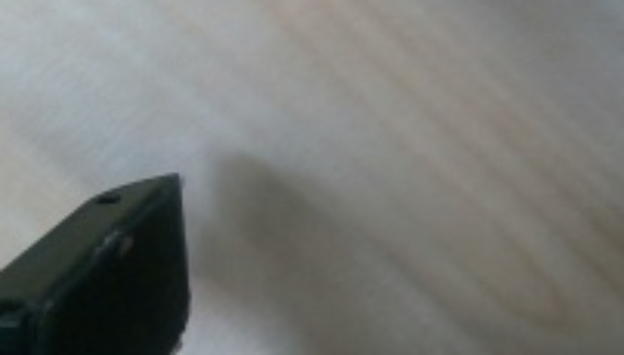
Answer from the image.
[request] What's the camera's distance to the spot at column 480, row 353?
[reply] 109 millimeters
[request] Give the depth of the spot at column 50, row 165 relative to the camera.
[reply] 118 millimeters
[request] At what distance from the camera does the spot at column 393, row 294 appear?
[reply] 111 millimeters
